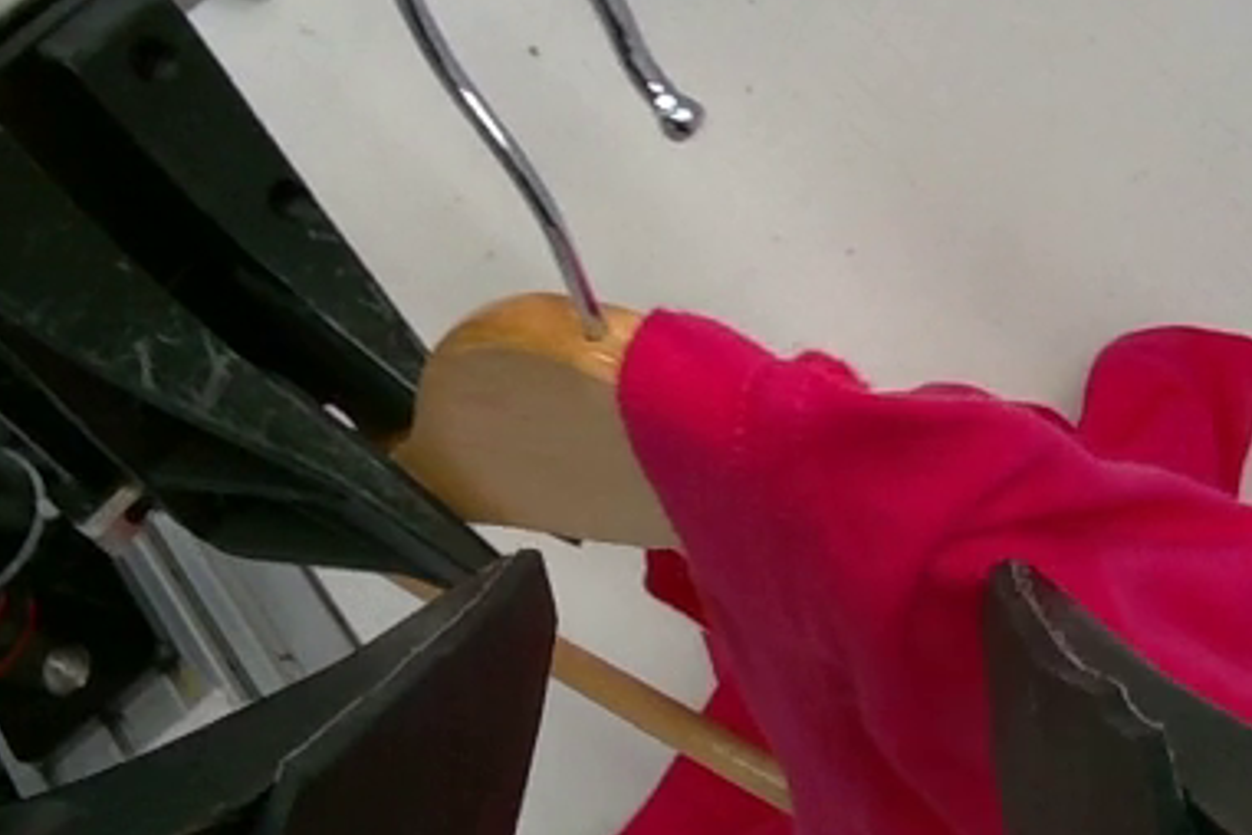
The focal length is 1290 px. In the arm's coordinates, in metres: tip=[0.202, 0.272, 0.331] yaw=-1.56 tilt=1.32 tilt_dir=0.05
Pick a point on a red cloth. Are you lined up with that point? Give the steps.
Red cloth: at (842, 517)
Where the gripper would land, going straight down: (789, 624)
Gap right in the picture ~ 0.010 m
Gap up in the picture ~ 0.007 m
Picture right, in the arm's axes = (cos(yaw), sin(yaw)) = (cos(-1.56), sin(-1.56)) = (0.011, -1.000)
Picture up, in the arm's axes = (-sin(yaw), cos(yaw)) = (1.000, 0.011)
Move = gap right * picture right + gap up * picture up = 0.010 * (0.011, -1.000) + 0.007 * (1.000, 0.011) = (0.007, -0.010) m
Target = tip + move = (0.202, 0.272) + (0.007, -0.010) = (0.209, 0.262) m
Length of the move = sqrt(0.007**2 + (-0.010)**2) = 0.012 m
Lined up (within 0.02 m)? 0.012 < 0.02, so yes
